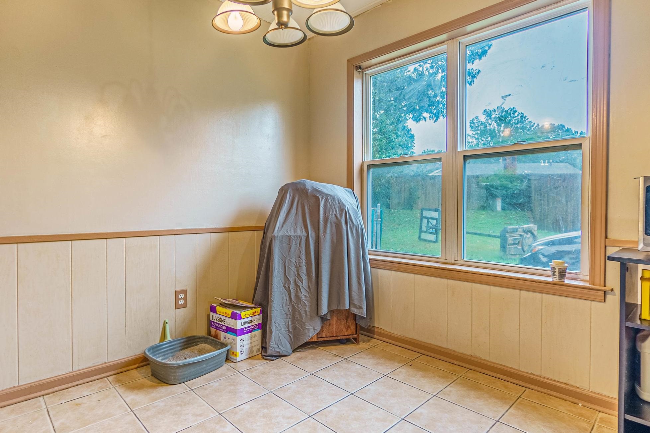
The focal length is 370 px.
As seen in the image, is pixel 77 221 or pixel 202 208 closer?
pixel 77 221

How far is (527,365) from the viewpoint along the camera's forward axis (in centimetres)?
228

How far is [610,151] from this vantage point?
6.56 feet

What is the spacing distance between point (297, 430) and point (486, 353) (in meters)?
1.34

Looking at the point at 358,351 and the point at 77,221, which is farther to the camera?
the point at 358,351

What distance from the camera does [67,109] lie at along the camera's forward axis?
2.06 metres

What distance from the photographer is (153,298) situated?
2455mm

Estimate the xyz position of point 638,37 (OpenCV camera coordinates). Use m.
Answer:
(1.55, -0.89, 1.90)

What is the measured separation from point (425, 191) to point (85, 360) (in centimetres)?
254

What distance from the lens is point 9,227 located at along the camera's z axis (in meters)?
1.89

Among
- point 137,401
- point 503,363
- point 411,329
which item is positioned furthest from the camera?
point 411,329

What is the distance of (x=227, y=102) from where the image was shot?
2833mm

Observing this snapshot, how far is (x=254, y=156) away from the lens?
119 inches

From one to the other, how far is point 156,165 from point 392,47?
1.98 meters

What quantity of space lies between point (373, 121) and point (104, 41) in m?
2.09

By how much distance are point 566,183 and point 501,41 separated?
1.03 meters

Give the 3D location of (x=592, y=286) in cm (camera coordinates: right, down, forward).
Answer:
(141, 37, 205)

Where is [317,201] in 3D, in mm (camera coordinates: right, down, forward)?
(-63, -112, 2693)

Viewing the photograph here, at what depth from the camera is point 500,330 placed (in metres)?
2.37

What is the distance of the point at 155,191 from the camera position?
2450 millimetres

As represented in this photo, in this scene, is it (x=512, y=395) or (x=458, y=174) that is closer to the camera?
(x=512, y=395)

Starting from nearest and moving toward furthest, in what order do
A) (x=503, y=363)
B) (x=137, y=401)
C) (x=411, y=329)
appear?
(x=137, y=401), (x=503, y=363), (x=411, y=329)

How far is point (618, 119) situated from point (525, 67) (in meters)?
0.65
